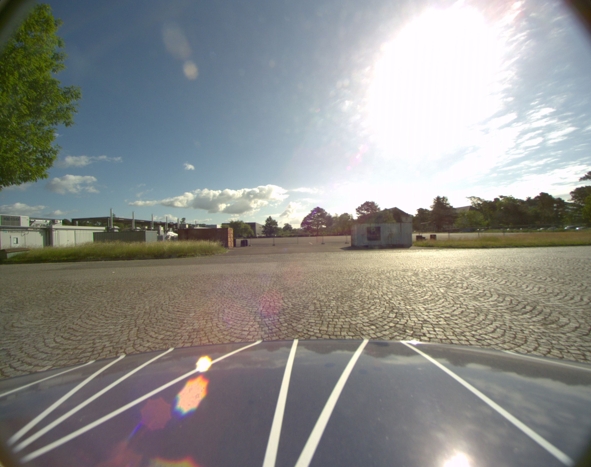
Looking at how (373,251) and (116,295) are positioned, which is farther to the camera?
(373,251)

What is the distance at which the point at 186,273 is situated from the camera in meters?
9.69

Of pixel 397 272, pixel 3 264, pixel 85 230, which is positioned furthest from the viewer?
pixel 85 230

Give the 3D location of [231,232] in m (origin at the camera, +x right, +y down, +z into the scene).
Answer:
(-8.30, -0.38, 26.45)

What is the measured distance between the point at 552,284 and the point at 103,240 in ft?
118

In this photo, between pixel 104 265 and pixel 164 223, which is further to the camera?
pixel 164 223

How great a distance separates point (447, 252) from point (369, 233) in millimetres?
7360

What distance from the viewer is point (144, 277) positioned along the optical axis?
9062 millimetres

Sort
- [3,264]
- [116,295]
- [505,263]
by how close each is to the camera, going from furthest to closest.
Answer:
1. [3,264]
2. [505,263]
3. [116,295]

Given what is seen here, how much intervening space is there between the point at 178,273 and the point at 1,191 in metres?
6.32

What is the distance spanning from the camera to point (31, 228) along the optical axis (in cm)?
3234

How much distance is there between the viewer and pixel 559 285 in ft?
19.2

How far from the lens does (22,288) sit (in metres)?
7.87

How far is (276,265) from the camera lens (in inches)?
454

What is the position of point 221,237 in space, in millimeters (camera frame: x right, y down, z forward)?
(-9133, 193, 25265)

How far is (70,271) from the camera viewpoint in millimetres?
11568

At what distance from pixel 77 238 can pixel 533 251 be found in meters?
62.9

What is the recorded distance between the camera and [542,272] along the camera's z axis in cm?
757

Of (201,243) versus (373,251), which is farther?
(201,243)

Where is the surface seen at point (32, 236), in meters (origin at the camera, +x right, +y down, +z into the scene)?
(-41.43, 0.08, 32.53)

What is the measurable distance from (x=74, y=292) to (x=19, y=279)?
664cm

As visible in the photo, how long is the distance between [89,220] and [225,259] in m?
57.1

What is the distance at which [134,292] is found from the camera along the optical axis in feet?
21.5
